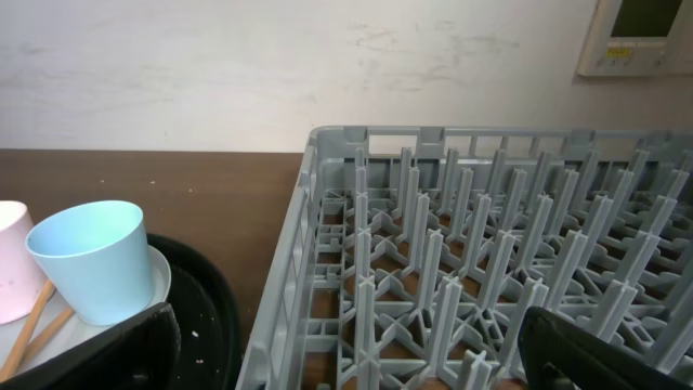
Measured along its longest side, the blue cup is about 0.102 meters.
